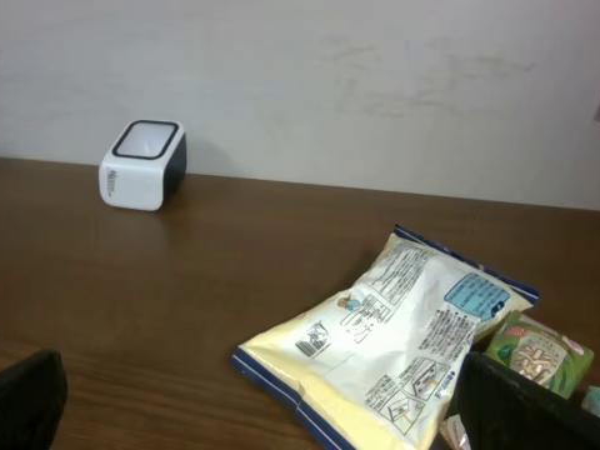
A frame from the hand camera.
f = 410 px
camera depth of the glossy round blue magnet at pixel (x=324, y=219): Not in view.
